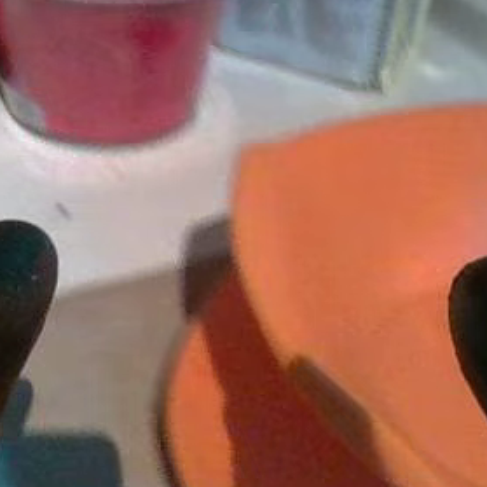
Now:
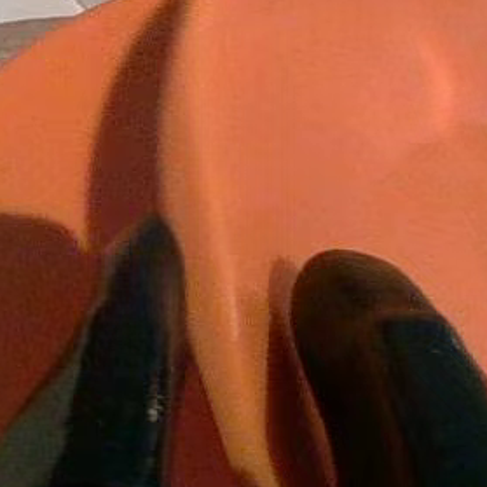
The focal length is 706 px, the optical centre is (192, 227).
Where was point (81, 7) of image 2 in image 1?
hidden
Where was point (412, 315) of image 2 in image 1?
on the gripper
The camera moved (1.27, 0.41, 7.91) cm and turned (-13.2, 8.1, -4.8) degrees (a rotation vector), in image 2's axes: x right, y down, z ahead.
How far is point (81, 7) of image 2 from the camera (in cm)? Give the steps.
In image 1: hidden, so can't triangulate
Estimated depth ≈ 21.5 cm
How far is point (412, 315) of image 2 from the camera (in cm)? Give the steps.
In image 1: it moves with the camera, so can't triangulate
Estimated depth ≈ 7.7 cm
